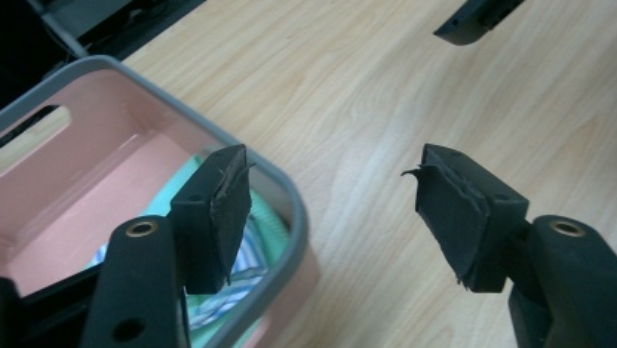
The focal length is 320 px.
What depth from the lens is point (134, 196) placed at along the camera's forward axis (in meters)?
0.295

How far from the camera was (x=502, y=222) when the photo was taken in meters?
0.073

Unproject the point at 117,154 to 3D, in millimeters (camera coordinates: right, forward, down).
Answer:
(-192, 324, -19)

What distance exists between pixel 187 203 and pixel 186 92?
0.328 meters

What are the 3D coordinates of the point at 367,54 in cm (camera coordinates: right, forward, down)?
(6.1, 33.4, -12.5)

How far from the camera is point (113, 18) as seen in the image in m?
1.786

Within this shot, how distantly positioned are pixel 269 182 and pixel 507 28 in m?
0.292

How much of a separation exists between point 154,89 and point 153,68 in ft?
0.695

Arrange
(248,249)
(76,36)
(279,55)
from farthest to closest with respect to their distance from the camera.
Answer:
(76,36)
(279,55)
(248,249)

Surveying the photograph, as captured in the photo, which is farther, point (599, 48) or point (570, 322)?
point (599, 48)

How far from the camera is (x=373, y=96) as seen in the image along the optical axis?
11.86 inches

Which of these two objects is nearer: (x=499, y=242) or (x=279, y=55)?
(x=499, y=242)

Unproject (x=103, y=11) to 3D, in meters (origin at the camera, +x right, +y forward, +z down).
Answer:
(-0.960, 1.501, -0.763)

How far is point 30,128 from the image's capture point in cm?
35.7

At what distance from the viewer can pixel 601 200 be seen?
0.209 metres

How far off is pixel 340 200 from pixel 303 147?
0.064 m

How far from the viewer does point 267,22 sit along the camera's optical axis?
40.6 centimetres

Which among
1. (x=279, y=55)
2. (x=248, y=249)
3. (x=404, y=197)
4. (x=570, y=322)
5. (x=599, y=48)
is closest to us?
(x=570, y=322)

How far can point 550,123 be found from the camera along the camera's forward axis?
0.245m

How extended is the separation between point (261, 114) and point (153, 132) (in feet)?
0.376

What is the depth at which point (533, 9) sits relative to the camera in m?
0.315

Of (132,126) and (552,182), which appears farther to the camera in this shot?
(132,126)
